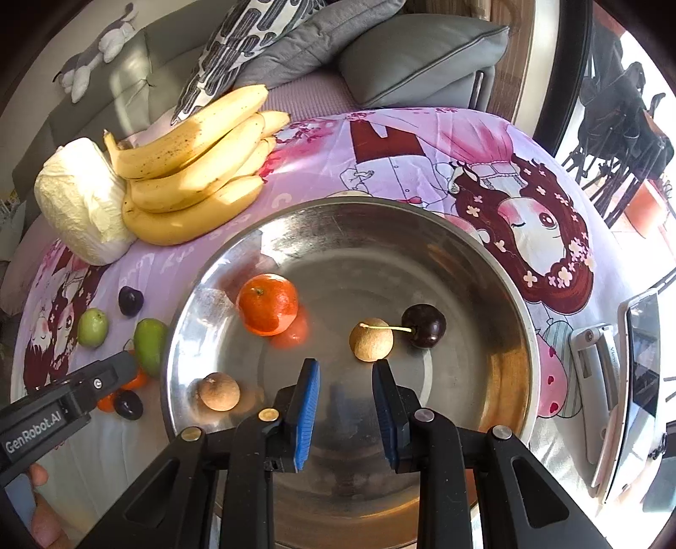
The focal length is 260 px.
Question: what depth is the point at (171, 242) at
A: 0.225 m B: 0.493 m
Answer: A

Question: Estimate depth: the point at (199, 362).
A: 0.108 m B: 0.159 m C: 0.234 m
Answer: B

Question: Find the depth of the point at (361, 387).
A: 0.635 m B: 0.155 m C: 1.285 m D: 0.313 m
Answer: B

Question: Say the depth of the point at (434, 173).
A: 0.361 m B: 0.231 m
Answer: B

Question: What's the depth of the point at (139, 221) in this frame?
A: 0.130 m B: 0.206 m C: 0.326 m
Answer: B

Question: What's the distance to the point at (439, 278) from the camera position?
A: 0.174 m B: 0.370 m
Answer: A

